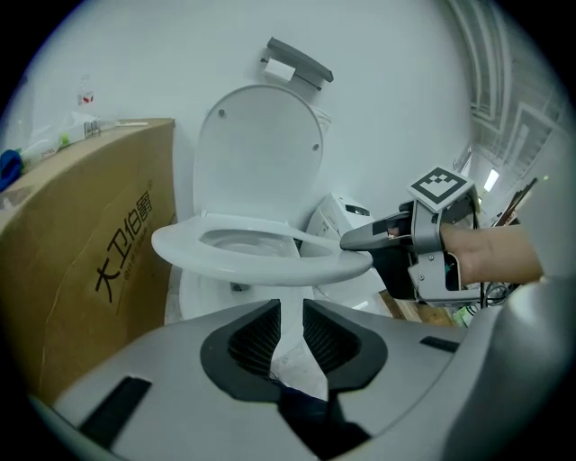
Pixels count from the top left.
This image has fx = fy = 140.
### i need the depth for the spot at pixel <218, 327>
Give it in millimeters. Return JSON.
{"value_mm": 60}

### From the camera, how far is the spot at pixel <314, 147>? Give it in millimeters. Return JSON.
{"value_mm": 367}

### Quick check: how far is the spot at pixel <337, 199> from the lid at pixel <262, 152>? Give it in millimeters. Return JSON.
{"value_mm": 544}

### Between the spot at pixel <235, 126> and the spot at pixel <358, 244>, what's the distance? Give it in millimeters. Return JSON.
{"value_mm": 371}

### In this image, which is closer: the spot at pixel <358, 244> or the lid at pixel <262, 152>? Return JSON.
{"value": "spot at pixel <358, 244>"}

